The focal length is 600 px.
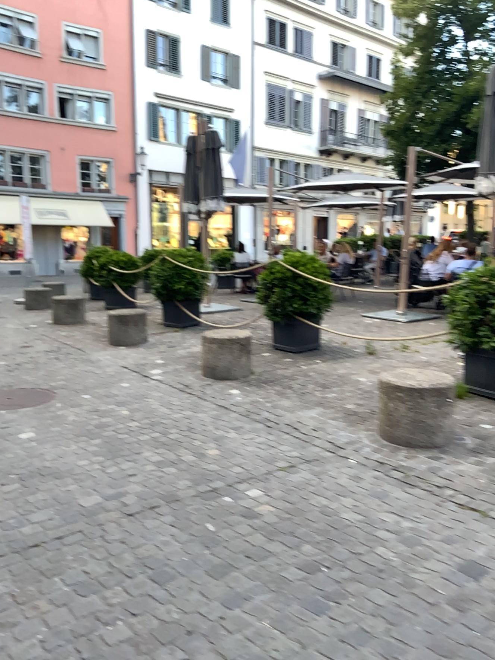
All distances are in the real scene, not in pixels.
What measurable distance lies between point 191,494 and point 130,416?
59.1 inches

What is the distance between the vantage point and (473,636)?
6.59ft

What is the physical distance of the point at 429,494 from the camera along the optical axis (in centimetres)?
316

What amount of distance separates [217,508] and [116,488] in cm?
58

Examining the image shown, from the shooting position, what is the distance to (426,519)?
287 centimetres

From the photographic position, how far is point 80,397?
5.00m

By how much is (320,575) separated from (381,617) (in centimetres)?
32

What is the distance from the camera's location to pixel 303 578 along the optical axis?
2.34 meters

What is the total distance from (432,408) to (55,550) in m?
2.42

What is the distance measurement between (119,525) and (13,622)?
0.73 metres

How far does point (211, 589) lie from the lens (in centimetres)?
226

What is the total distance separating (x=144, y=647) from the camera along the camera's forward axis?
1.94 metres

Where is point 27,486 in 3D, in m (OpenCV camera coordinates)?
(-1.16, 0.83, 3.18)

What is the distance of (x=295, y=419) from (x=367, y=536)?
1.85 meters

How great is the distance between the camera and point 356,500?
10.1 ft

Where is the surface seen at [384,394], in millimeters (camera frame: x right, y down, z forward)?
(896, 422, 3907)

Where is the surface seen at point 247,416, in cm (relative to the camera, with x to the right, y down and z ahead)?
(0, 66, 457)

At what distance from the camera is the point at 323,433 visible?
13.7ft
